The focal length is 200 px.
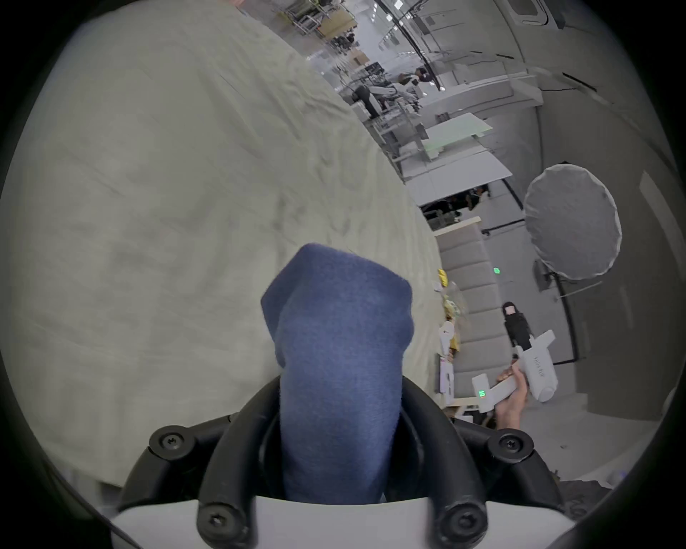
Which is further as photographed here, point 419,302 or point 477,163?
point 477,163

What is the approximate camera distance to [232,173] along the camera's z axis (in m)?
0.202

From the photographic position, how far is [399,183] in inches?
37.31

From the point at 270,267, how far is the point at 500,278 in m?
7.320

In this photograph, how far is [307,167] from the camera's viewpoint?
331 millimetres

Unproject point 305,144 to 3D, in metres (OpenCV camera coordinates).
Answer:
(-0.074, -0.259, 0.345)

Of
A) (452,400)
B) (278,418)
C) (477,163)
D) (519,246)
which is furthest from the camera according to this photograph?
(519,246)

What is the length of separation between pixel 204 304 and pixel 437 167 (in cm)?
396.3

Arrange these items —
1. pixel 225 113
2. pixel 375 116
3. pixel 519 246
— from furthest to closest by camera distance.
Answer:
1. pixel 519 246
2. pixel 375 116
3. pixel 225 113

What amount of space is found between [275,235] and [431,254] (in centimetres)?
104.5

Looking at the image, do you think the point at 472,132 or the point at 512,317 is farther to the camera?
the point at 472,132

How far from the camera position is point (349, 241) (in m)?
0.384

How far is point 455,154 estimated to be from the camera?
2.958m

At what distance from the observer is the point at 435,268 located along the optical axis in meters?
1.113

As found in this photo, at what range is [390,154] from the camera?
3.610m

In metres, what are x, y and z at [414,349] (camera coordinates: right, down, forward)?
(0.207, 0.217, 0.546)

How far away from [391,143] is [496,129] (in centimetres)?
397.0

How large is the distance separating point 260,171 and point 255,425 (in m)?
0.280

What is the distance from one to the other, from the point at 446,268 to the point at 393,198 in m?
0.755

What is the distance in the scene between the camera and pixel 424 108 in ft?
12.658

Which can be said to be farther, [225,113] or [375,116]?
[375,116]

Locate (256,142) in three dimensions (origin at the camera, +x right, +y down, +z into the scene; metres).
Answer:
(-0.128, -0.197, 0.241)

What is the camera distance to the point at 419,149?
3444 mm
